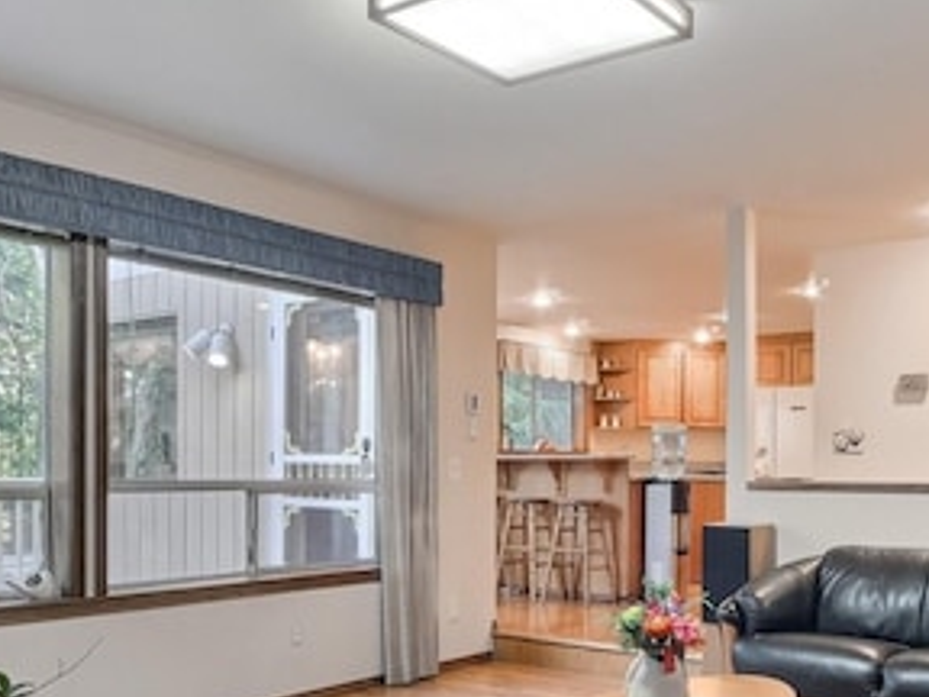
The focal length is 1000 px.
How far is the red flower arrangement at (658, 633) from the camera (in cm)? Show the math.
Opposite edges: (628, 603), (686, 661)
Actual span ~ 24.3 cm
Span in the image = sqrt((686 - 628)**2 + (661 - 603)**2) = 82 px
Depth = focal length * actual span / span in the image = 1000 * 24.3 / 82 = 296.3 cm
